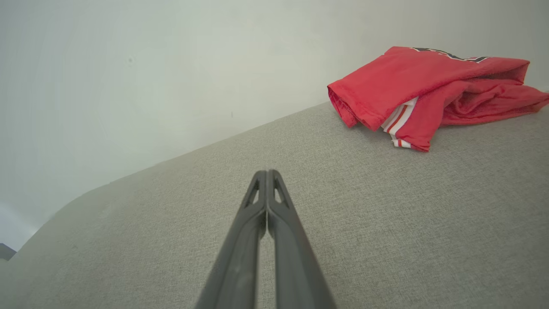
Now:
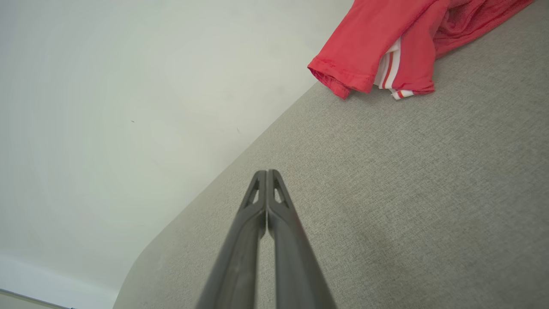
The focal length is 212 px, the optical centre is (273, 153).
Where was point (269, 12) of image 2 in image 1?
[307, 22]
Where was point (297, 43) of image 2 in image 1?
[320, 61]
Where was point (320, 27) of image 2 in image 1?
[345, 56]
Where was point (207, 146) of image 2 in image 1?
[196, 117]
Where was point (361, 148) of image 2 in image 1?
[351, 175]
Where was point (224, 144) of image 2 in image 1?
[213, 122]
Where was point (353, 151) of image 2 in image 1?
[343, 175]
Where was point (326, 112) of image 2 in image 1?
[327, 132]
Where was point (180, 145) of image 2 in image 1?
[170, 105]
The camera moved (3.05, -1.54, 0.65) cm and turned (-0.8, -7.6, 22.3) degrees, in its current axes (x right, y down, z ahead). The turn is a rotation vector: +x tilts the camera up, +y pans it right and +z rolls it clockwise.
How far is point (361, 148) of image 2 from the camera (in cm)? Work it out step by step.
Same point in image 1: (351, 175)
Lens distortion: small
Without the rotation = (351, 175) rotated by (0.8, 7.6, -22.3) degrees = (386, 135)
Parallax in x = 386 - 361 = 25 px
Pixels from centre = 386 - 273 = 113 px
Depth = (focal length · move right - pixels from centre · move ahead) / parallax = (212 · 3.05 - 113 · 0.65) / 25 = (646.6 - 73.45) / 25 = 573.15 / 25 = 22.9 cm
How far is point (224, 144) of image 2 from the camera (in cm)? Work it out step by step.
Same point in image 1: (213, 122)
Lens distortion: small
Without the rotation = (213, 122) rotated by (0.8, 7.6, -22.3) degrees = (234, 139)
Parallax in x = 234 - 224 = 10 px
Pixels from centre = 234 - 273 = -39 px
Depth = (focal length · move right - pixels from centre · move ahead) / parallax = (212 · 3.05 - (-39) · 0.65) / 10 = (646.6 - (-25.35)) / 10 = 671.95 / 10 = 67.2 cm
